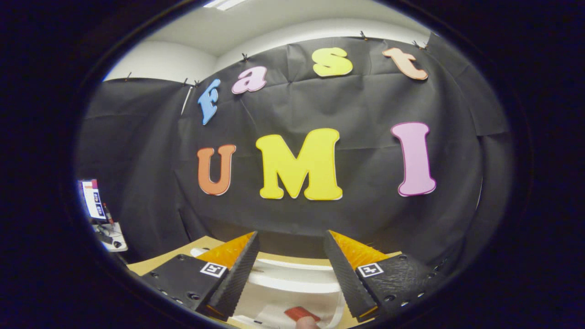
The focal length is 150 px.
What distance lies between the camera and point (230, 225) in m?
0.68

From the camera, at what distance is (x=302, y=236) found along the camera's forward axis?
1.826ft

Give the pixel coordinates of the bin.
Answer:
(292,281)

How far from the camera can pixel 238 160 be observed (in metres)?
0.66

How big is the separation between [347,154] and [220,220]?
75.3cm

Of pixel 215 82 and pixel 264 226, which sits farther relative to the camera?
pixel 215 82

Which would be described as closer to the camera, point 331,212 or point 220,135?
point 331,212

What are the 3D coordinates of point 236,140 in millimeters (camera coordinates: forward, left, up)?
(671, 286, 164)

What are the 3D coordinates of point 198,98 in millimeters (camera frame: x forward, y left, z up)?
(812, 738, 632)

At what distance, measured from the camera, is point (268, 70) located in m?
0.63

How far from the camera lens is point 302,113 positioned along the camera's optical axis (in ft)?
1.82

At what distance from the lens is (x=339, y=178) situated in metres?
0.51

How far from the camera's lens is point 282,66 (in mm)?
604

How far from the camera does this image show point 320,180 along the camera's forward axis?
0.53 metres

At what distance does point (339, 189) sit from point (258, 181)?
344 mm

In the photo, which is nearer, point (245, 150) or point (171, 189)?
point (245, 150)

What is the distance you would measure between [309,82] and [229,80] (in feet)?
1.91

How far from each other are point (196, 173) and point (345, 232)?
2.876 ft
